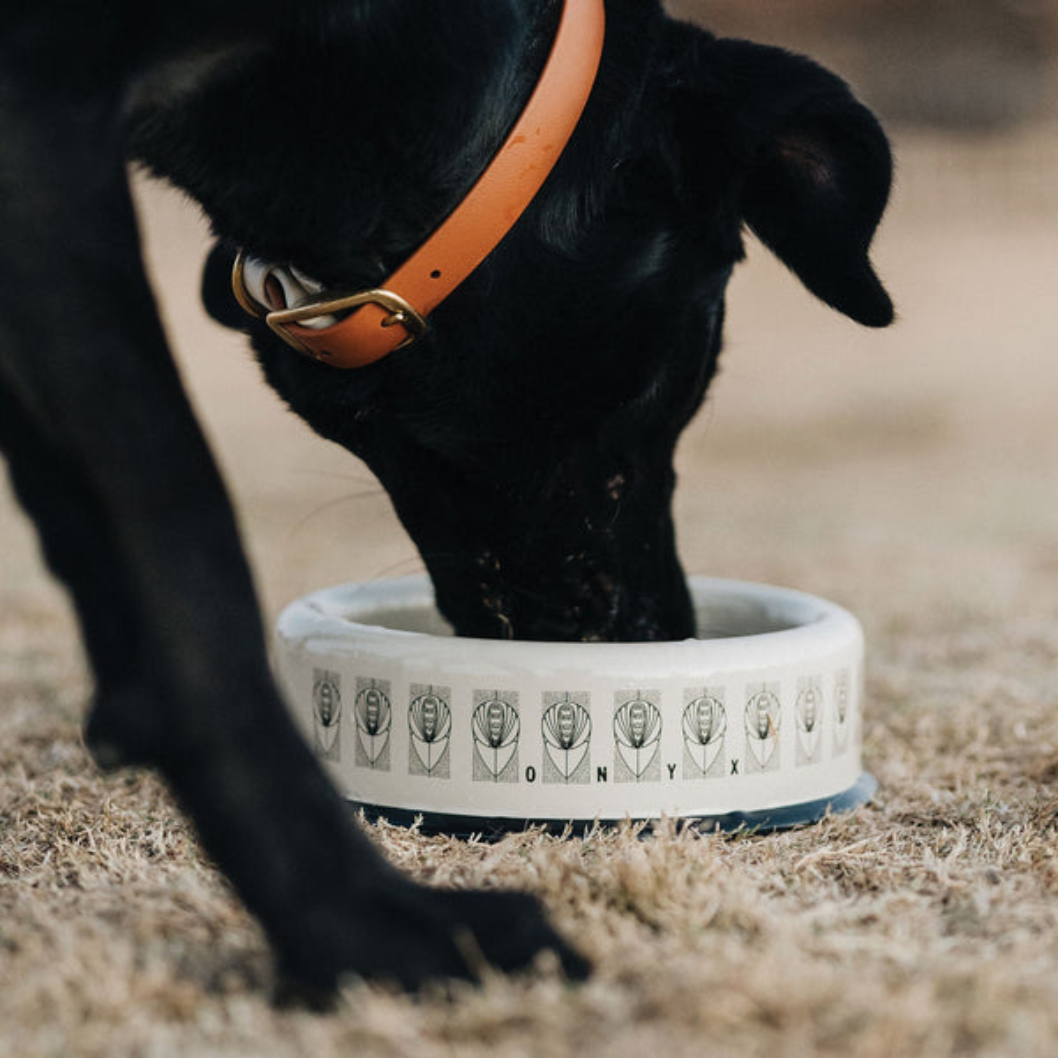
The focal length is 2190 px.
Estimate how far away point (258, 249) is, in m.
0.705
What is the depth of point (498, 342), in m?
0.714
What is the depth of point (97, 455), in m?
0.564
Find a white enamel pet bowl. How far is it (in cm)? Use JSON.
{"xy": [579, 715], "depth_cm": 71.1}
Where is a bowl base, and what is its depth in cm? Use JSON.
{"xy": [588, 826], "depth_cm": 71.3}
